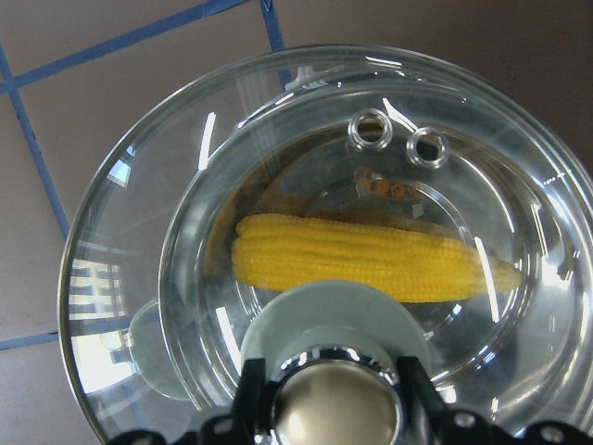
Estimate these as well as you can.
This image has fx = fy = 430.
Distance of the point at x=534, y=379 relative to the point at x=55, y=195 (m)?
Straight line: 0.404 metres.
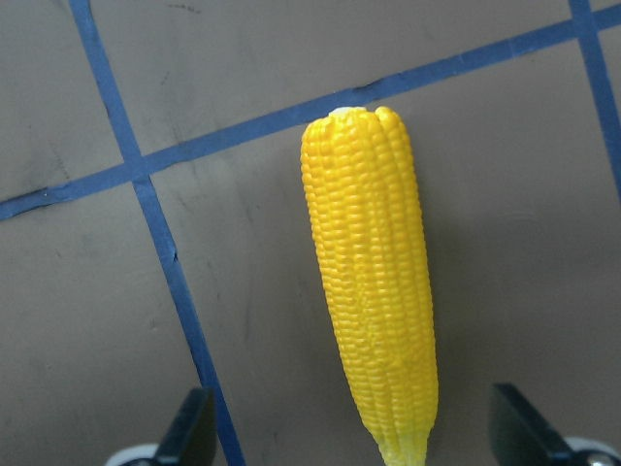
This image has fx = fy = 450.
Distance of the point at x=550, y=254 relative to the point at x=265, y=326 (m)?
Straight line: 0.154 metres.
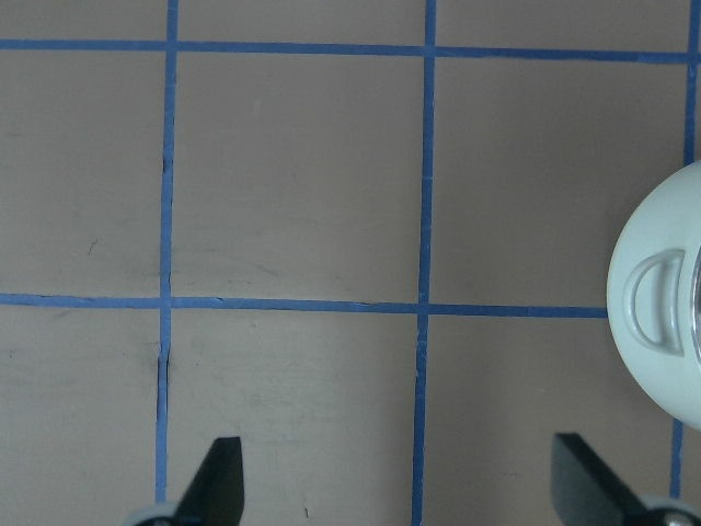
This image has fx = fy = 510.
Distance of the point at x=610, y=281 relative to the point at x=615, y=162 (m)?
Straight line: 0.115 metres.
